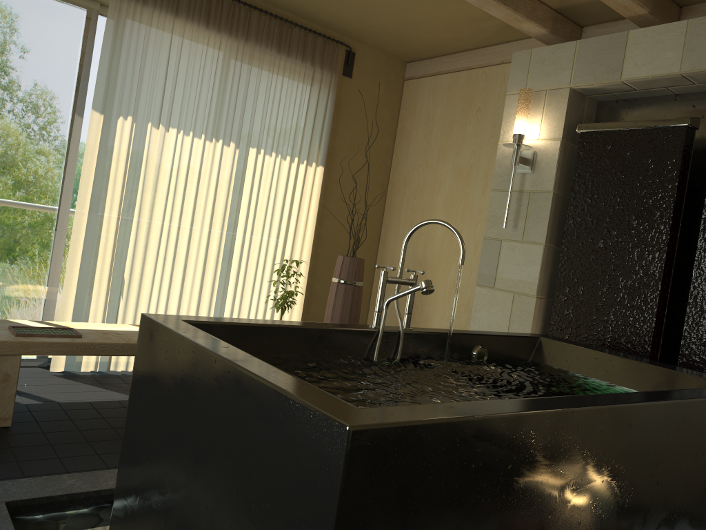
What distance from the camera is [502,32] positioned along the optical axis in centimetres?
420

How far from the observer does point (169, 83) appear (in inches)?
156

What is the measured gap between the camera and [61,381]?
3.59 m

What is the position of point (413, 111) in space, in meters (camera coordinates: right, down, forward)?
(0.50, -1.20, 5.07)

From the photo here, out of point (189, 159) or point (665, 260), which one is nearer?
point (665, 260)

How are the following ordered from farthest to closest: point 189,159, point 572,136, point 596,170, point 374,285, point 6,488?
point 374,285 > point 189,159 > point 572,136 > point 596,170 > point 6,488

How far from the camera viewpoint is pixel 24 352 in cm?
277

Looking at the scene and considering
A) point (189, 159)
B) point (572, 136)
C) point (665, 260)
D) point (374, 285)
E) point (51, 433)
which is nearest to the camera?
point (51, 433)

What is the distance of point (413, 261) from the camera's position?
4.88 meters

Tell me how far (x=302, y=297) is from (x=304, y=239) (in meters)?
0.45

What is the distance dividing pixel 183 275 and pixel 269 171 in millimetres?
982

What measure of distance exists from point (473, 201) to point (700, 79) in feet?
5.58

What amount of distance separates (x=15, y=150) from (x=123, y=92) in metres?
0.72

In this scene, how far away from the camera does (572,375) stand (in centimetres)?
271

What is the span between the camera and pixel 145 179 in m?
3.92

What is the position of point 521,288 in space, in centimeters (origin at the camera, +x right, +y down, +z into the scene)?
(101, 20, 366)

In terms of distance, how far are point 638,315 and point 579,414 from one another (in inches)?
72.8

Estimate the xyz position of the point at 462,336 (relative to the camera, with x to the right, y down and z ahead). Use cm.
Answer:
(48, 35, 267)

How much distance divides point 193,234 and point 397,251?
1703mm

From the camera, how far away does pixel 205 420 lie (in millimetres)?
1473

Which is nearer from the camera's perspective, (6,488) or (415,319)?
(6,488)

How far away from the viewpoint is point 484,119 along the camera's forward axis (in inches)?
176
